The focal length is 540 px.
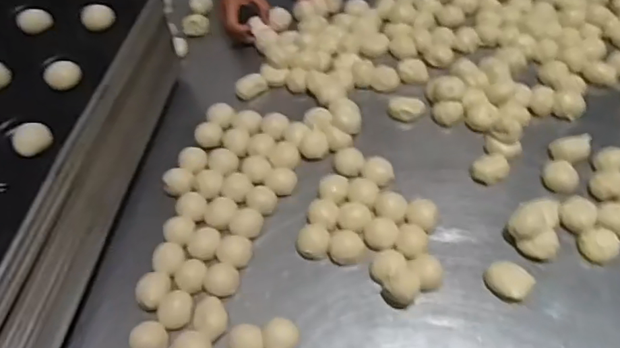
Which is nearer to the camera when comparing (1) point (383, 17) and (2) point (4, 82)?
(2) point (4, 82)

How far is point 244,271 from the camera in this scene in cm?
74.0

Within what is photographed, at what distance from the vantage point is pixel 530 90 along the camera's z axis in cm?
84.1

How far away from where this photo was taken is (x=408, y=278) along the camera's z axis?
654mm

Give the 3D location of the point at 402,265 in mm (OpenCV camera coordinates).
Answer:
(115, 113, 676)

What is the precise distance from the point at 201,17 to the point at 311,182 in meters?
0.430

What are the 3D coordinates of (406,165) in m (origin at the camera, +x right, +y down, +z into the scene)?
(0.145, -0.014, 0.807)

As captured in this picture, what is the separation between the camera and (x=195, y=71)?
1034 millimetres

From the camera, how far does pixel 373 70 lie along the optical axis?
34.99 inches

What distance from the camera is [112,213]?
76.1 cm

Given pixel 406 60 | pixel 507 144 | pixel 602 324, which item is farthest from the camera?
pixel 406 60

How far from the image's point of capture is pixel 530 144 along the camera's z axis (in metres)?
0.848

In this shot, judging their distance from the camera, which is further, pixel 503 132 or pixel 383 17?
pixel 383 17

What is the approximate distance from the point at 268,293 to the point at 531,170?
1.487ft

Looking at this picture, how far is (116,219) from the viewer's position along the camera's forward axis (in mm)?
790

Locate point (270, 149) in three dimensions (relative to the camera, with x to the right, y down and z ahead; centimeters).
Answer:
(-5.9, -3.8, 81.9)

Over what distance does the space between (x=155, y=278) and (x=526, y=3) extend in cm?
79.2

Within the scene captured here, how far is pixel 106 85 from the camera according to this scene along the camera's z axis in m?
0.689

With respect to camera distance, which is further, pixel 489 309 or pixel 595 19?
pixel 595 19

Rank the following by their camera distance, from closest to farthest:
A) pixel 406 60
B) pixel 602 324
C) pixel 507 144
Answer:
pixel 602 324 < pixel 507 144 < pixel 406 60

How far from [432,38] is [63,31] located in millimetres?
600

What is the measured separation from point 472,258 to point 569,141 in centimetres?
23.4

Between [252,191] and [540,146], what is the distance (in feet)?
1.493
